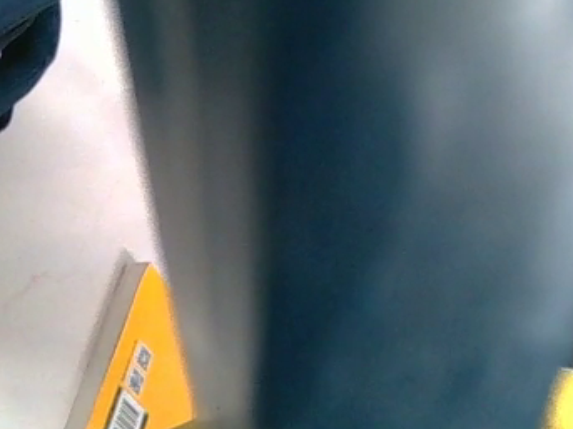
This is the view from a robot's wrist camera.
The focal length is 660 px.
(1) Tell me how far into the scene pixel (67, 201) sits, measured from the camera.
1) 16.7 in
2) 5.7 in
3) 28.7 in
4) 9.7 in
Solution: 1)
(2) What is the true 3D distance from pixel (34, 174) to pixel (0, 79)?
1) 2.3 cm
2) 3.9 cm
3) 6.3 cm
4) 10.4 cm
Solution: 4)
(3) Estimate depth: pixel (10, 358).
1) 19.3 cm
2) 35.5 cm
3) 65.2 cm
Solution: 2)
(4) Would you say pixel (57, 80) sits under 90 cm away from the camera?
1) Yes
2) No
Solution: 1)
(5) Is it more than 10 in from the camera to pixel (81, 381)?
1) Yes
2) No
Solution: 1)
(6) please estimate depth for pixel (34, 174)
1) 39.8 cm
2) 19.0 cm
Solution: 1)
